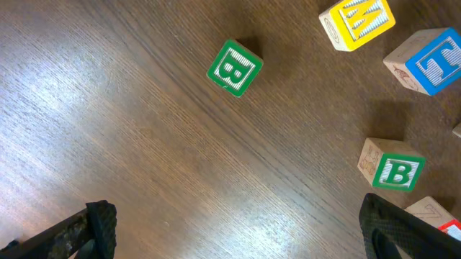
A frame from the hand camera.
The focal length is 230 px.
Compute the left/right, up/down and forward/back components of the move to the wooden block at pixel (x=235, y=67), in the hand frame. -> 4 millimetres to the right / 39 millimetres up / 96 millimetres forward
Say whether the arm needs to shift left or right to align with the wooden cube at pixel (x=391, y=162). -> right
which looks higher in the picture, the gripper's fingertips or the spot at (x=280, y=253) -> the gripper's fingertips
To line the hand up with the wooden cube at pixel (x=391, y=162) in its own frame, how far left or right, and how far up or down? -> 120 millimetres to the right / 26 millimetres down
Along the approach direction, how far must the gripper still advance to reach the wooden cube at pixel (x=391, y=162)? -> 73 millimetres
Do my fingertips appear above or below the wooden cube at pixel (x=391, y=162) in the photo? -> below
